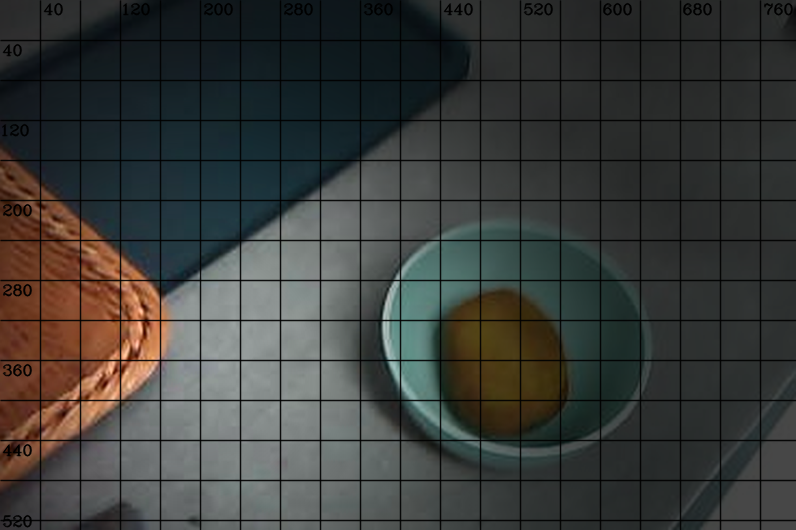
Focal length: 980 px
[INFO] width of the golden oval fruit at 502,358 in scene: 2.3 inches
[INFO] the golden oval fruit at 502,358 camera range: 17.4 inches
